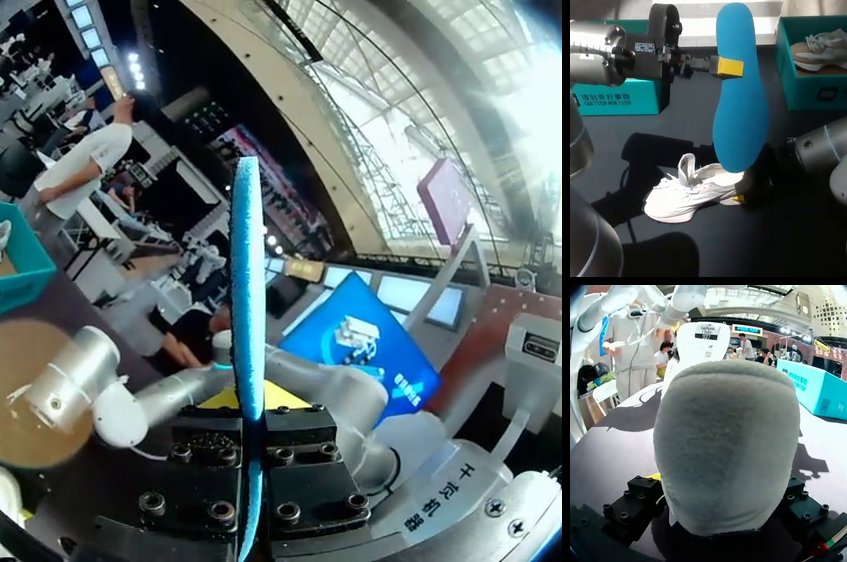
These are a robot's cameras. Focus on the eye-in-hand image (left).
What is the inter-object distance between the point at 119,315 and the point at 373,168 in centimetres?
525.1

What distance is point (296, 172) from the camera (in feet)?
17.05

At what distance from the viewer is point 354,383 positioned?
34.6 cm

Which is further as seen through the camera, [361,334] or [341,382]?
[361,334]

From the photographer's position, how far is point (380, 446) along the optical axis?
1.211 feet

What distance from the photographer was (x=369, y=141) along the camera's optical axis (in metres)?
4.38

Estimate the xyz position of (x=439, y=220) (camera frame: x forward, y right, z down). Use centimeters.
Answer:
(173.1, 134.3, -50.5)

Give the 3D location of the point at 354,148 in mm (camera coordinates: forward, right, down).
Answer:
(4615, 1621, -2802)

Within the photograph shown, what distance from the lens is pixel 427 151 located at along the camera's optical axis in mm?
3365

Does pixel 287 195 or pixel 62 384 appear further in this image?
pixel 287 195

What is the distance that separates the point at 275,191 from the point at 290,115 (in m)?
1.77

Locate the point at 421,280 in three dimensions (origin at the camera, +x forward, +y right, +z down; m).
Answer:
(3.207, 2.069, -0.020)

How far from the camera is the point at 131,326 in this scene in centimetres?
253.1

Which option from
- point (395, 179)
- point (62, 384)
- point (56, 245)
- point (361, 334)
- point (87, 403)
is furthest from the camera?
point (395, 179)

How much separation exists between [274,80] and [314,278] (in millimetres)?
4521

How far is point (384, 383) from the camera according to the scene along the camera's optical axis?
53.75 inches

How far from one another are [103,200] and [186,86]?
401.1 centimetres

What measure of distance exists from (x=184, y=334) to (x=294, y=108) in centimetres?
482.8

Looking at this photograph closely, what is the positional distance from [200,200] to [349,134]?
138.62 inches

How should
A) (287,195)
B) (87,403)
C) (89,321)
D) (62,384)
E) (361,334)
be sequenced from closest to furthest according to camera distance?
(62,384) < (87,403) < (89,321) < (361,334) < (287,195)

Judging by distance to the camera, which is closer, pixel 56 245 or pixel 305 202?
pixel 56 245

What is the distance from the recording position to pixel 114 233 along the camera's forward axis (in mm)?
1929

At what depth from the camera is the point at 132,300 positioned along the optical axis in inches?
121.90
